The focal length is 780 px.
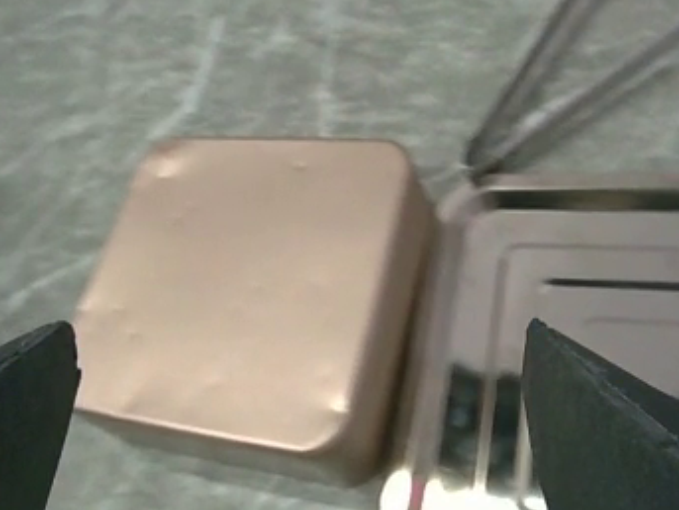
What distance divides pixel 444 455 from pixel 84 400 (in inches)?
7.67

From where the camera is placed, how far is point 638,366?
15.73 inches

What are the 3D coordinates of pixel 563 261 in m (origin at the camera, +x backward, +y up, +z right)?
(-0.440, -0.004, 0.126)

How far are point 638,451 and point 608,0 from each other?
489mm

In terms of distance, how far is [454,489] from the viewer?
0.399 metres

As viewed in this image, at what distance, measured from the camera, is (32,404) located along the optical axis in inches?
5.09

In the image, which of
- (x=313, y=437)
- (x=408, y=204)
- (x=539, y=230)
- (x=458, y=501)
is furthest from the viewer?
(x=539, y=230)

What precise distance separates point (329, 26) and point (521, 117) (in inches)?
7.06

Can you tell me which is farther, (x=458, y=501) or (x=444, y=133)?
(x=444, y=133)

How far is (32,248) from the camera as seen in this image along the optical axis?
582mm

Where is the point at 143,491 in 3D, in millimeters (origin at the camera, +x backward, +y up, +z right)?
(-455, -139, -115)

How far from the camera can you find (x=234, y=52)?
2.017 feet

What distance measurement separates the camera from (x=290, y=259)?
0.419 metres

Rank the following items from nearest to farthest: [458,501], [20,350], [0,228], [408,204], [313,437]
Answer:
[20,350] → [313,437] → [458,501] → [408,204] → [0,228]

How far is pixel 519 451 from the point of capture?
39.8 centimetres

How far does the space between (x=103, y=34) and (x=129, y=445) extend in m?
0.385

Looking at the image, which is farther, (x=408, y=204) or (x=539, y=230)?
(x=539, y=230)

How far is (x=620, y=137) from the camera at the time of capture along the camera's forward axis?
46.7cm

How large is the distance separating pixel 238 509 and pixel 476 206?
22.3 centimetres

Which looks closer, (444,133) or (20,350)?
(20,350)

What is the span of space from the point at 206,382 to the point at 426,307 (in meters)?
0.134

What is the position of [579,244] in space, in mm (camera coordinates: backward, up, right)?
(-442, 6, 135)

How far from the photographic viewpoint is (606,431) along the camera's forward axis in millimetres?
105
